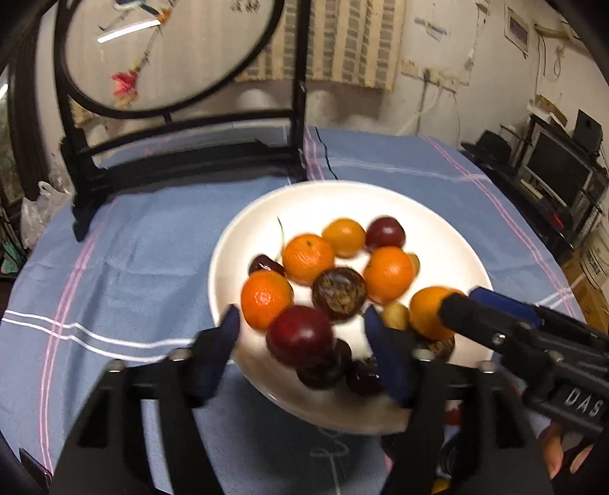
Work out how far the spot at x=214, y=114 is from the white plate at x=438, y=225. 11.8 inches
Depth of the dark red plum at x=299, y=335 from the viewer? 4.4 inches
Along the viewing direction, how far away is the white plate at x=438, y=225? 9.2 inches
Give me the direct distance from the dark red plum at x=299, y=335 to the spot at x=298, y=73. 11.0 inches
Depth to the spot at x=316, y=250, please. 7.2 inches
